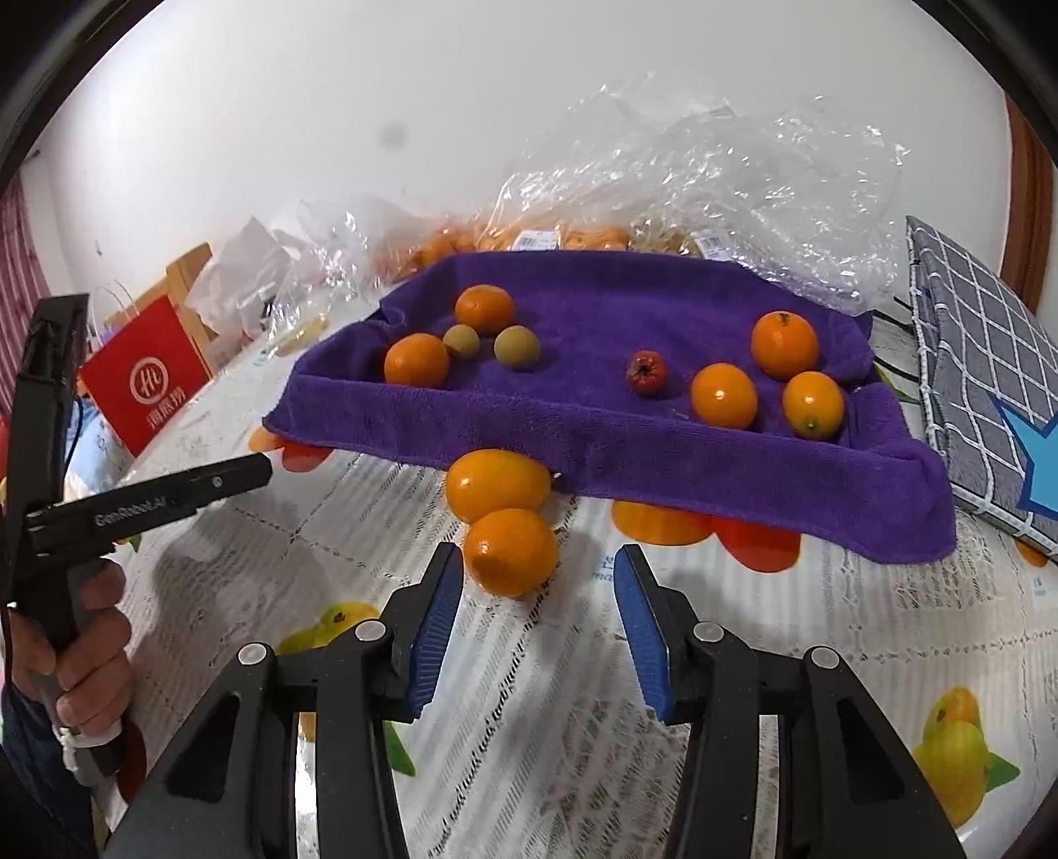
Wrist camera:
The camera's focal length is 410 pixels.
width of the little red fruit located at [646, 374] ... 2.3 cm
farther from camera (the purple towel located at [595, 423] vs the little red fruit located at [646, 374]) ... The little red fruit
